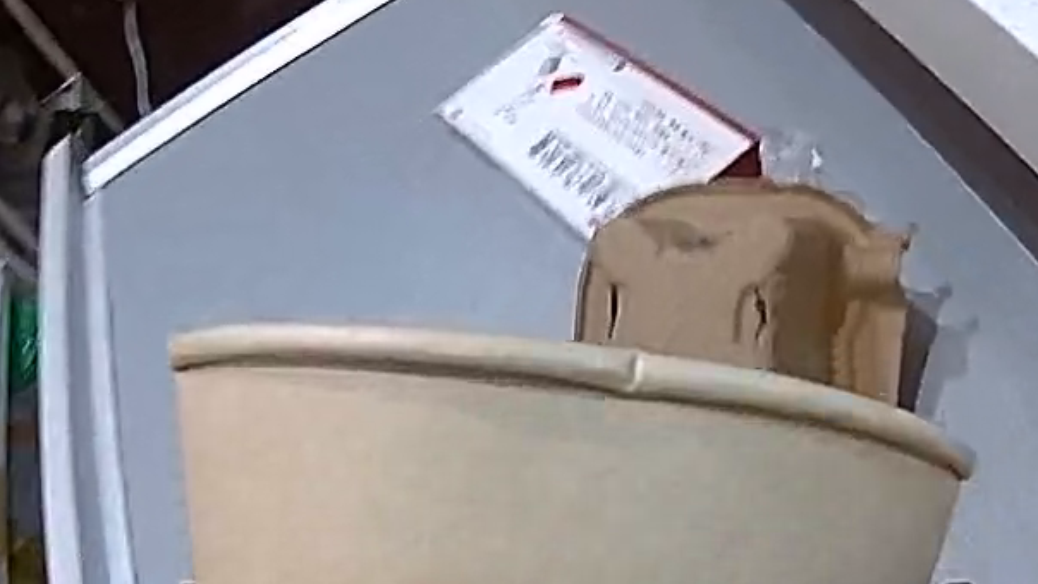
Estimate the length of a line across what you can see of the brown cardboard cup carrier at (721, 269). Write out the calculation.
Physical size ~ 9.8 cm
Opposite edges: (590, 243), (912, 307)
Apparent size = sqrt((912 - 590)**2 + (307 - 243)**2) = 328 px
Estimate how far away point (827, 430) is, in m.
0.093
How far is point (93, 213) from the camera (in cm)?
54.2
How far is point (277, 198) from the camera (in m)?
0.490
